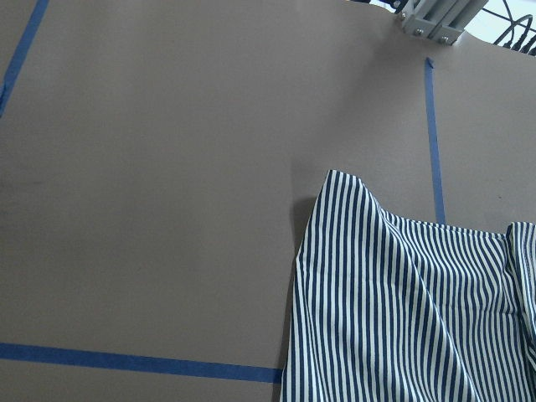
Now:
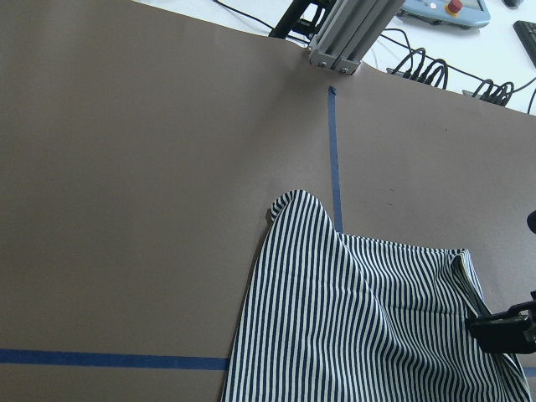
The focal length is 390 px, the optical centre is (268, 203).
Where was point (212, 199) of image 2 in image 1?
[295, 188]
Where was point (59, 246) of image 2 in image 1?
[129, 237]
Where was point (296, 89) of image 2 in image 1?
[387, 61]
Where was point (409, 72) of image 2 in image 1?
[509, 45]
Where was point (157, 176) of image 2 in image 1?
[234, 160]
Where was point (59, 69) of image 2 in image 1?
[129, 39]
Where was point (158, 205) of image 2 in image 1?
[236, 193]
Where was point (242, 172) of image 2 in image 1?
[328, 157]
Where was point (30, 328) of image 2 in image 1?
[99, 329]
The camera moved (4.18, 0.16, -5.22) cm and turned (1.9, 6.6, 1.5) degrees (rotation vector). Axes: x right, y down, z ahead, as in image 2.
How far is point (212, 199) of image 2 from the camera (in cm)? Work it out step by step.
Match in image 1: (295, 188)
Lens distortion: small
Corrected for the turn = (295, 188) rotated by (-1.9, -6.6, -1.5) degrees = (250, 201)
Shift in x = 250 - 212 = 38 px
Pixels from centre = 250 - 268 = -18 px
Depth = (focal length * move right - pixels from centre * move ahead) / shift = (390 * 4.18 - (-18) * (-5.22)) / 38 = (1630.2 - 93.96) / 38 = 1536.24 / 38 = 40.4 cm
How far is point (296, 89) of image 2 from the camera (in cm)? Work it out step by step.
Match in image 1: (387, 61)
Lens distortion: small
Corrected for the turn = (387, 61) rotated by (-1.9, -6.6, -1.5) degrees = (335, 77)
Shift in x = 335 - 296 = 39 px
Pixels from centre = 335 - 268 = 67 px
Depth = (focal length * move right - pixels from centre * move ahead) / shift = (390 * 4.18 - 67 * (-5.22)) / 39 = (1630.2 - (-349.74)) / 39 = 1979.94 / 39 = 50.8 cm
